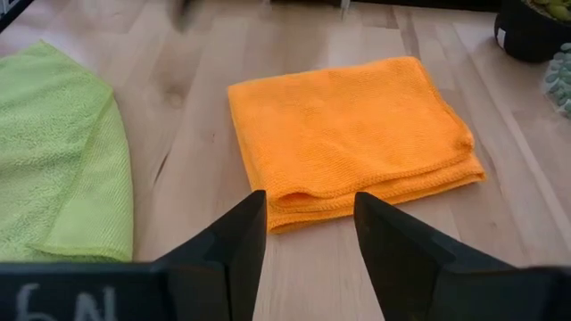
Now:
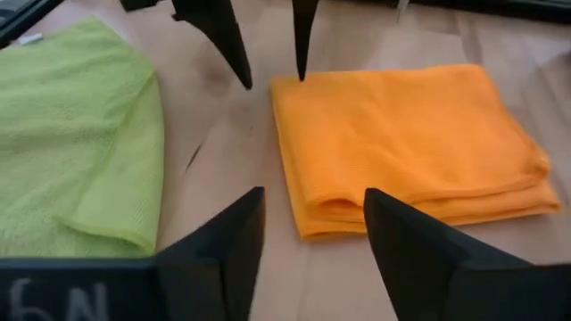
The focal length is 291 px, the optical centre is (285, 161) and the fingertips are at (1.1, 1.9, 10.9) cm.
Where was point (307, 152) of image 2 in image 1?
[265, 153]
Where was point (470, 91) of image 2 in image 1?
[407, 80]
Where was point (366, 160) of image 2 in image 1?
[319, 153]
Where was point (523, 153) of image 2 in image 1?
[454, 132]
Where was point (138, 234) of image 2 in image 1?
[115, 249]
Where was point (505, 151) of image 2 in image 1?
[439, 132]
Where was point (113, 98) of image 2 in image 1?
[74, 122]
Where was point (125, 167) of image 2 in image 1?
[94, 187]
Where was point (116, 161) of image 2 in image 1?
[84, 183]
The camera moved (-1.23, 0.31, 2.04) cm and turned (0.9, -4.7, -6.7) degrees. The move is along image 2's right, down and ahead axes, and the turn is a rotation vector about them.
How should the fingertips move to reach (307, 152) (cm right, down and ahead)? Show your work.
In image 1: (265, 153)
Lens distortion: small
Without the rotation = (265, 153) rotated by (-0.9, 4.7, 6.7) degrees = (290, 157)
Disparity in x = 290 - 307 = -17 px
Pixels from centre = 290 - 285 = 5 px
Depth = (focal length * move right - pixels from centre * move ahead) / disparity = (291 * (-1.23) - 5 * 2.04) / (-17) = (-357.93 - 10.2) / (-17) = -368.13 / (-17) = 21.7 cm
Right of the camera = (x - centre x) * depth / focal length = (307 - 285) * 21.7 / 291 = 1.6 cm
Down from the camera = (y - centre y) * depth / focal length = (152 - 161) * 21.7 / 291 = -0.7 cm
From the fingertips = (right, down, depth) - fingertips = (1.6, -0.7, 21.7) - (1.1, 1.9, 10.9) = (0.5, -2.6, 10.8) cm
Would the fingertips close on that exact spot? no
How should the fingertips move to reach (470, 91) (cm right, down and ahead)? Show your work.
In image 1: (407, 80)
Lens distortion: small
Without the rotation = (407, 80) rotated by (-0.9, 4.7, 6.7) degrees = (444, 98)
Disparity in x = 444 - 470 = -26 px
Pixels from centre = 444 - 285 = 159 px
Depth = (focal length * move right - pixels from centre * move ahead) / disparity = (291 * (-1.23) - 159 * 2.04) / (-26) = (-357.93 - 324.36) / (-26) = -682.29 / (-26) = 26.2 cm
Right of the camera ~ 16.8 cm
Down from the camera ~ -6.4 cm
From the fingertips = (right, down, depth) - fingertips = (16.8, -6.4, 26.2) - (1.1, 1.9, 10.9) = (15.7, -8.3, 15.3) cm
Would the fingertips close on that exact spot? no
